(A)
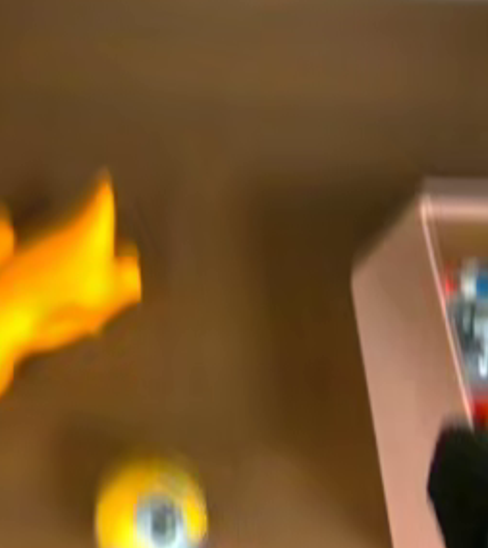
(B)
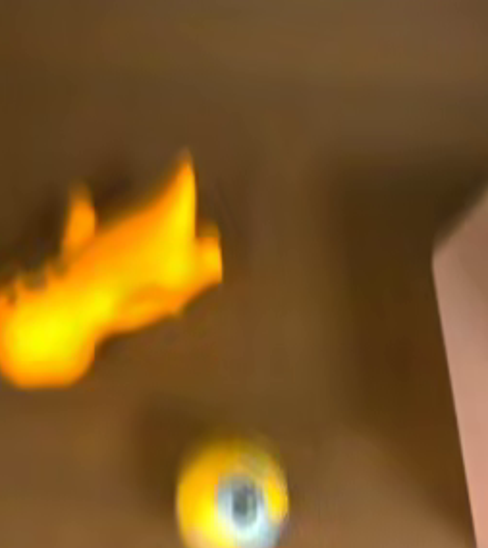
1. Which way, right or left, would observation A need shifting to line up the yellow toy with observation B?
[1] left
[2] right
[2] right
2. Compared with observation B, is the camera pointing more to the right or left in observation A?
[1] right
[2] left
[1] right
